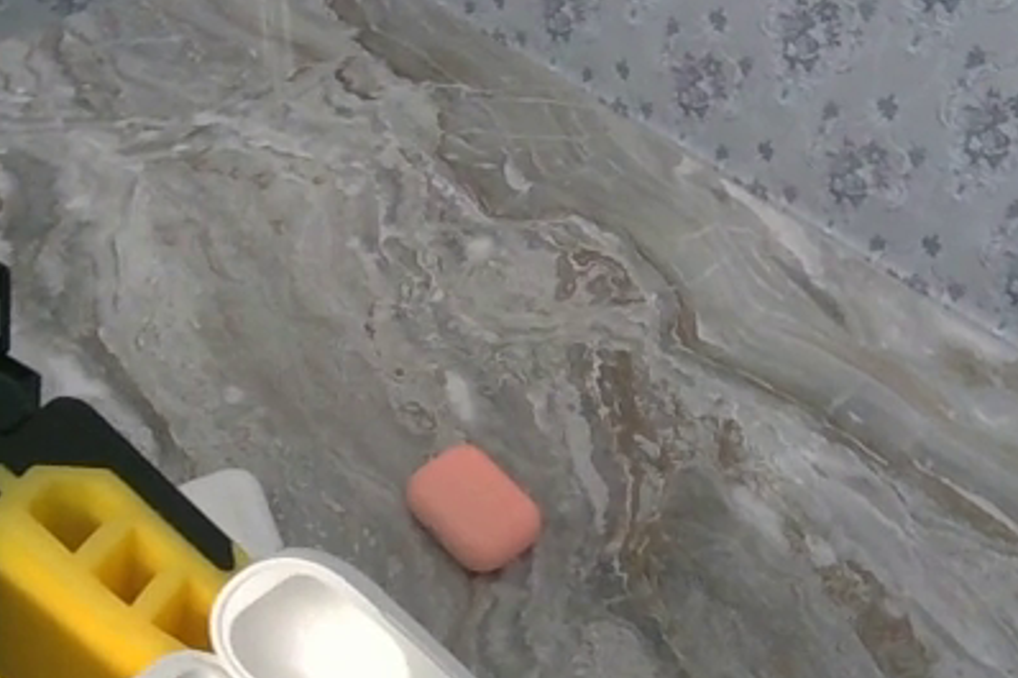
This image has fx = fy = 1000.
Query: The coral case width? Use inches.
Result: 1.7
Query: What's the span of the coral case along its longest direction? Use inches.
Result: 2.4
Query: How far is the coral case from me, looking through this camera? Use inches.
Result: 17.6
